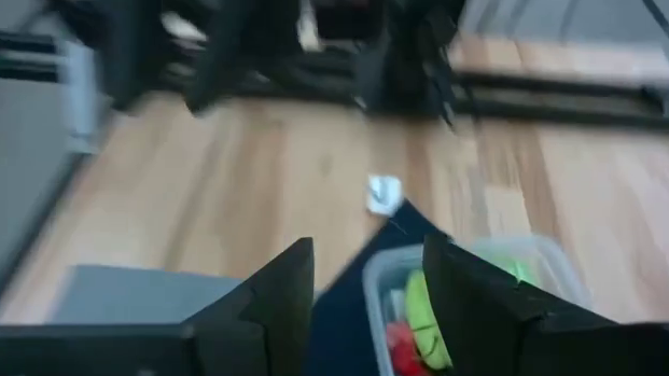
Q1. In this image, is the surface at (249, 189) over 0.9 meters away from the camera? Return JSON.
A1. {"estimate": false}

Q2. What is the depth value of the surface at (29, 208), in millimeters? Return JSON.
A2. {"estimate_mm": 350}

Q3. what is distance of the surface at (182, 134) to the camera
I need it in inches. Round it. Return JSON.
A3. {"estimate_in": 16}

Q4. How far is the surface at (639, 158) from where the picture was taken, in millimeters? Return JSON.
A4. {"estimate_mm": 407}

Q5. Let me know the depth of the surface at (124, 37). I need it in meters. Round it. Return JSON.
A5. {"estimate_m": 0.14}

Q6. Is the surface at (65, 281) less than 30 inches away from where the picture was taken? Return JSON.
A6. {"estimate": true}

